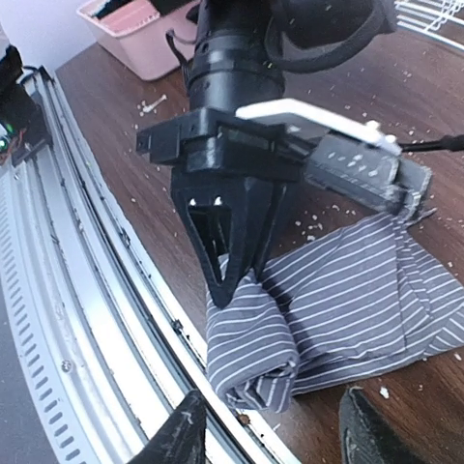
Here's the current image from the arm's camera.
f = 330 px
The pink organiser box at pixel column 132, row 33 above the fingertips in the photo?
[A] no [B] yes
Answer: B
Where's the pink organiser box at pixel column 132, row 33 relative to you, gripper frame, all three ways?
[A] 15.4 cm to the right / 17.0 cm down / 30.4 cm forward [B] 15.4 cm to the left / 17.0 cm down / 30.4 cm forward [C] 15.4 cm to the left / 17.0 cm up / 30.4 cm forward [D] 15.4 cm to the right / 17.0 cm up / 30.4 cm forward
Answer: C
